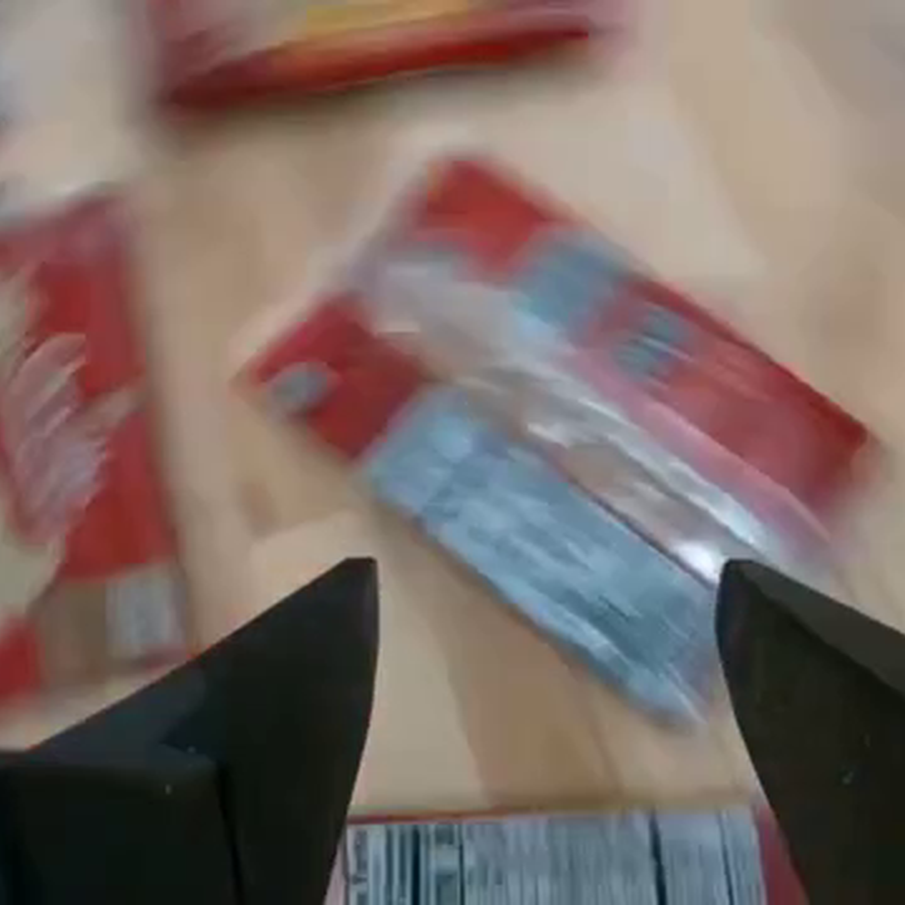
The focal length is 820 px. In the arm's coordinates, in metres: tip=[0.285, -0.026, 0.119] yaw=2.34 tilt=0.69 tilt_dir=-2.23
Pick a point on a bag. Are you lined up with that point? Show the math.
Bag: at (571, 453)
Spot straight below the gripper: (560, 662)
Gap right in the image ~ 0.005 m
Gap up in the image ~ 0.059 m
Image right, in the arm's axes = (cos(yaw), sin(yaw)) = (cos(2.34), sin(2.34)) = (-0.696, 0.718)
Image up, in the arm's axes = (-sin(yaw), cos(yaw)) = (-0.718, -0.696)
Move = gap right * image right + gap up * image up = 0.005 * (-0.696, 0.718) + 0.059 * (-0.718, -0.696) = (-0.046, -0.037) m
Target = tip + move = (0.285, -0.026) + (-0.046, -0.037) = (0.239, -0.063) m
Distance to move = sqrt((-0.046)**2 + (-0.037)**2) = 0.059 m
Lined up (within 0.02 m)? 0.059 >= 0.02, so no
